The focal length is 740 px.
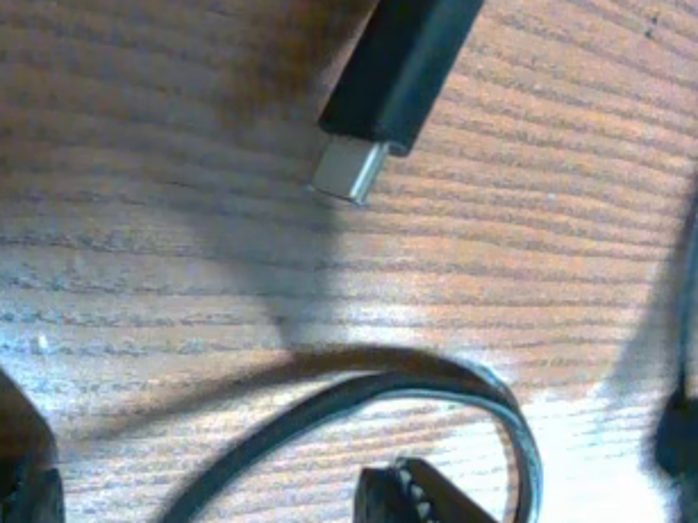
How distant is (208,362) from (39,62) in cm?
4.9

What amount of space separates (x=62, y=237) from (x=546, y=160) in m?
0.08

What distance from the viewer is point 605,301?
0.17 meters

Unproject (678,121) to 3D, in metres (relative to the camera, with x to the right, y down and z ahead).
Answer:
(0.061, -0.027, 0.153)

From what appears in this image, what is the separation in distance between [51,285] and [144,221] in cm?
1.3

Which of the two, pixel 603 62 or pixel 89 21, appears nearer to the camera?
pixel 89 21

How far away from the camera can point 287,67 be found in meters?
0.09

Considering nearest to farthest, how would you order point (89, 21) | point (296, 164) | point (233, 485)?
point (89, 21), point (296, 164), point (233, 485)

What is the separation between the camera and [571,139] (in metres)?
0.13

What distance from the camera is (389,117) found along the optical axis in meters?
0.08

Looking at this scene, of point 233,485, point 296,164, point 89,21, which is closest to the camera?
point 89,21

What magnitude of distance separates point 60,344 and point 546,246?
92 millimetres

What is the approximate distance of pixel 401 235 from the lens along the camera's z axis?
11.7 cm

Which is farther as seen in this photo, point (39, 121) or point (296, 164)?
point (296, 164)

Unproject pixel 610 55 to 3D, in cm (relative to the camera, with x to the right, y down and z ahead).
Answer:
(4.2, -3.4, 13.0)

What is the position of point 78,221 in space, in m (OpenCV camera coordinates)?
(-0.031, -0.005, 0.081)

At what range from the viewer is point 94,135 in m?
0.08

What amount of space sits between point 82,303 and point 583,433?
140mm

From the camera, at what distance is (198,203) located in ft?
0.30

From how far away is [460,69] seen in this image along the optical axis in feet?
0.36

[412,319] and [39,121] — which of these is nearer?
[39,121]

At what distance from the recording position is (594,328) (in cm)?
17.0

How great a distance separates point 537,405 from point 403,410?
0.04 meters
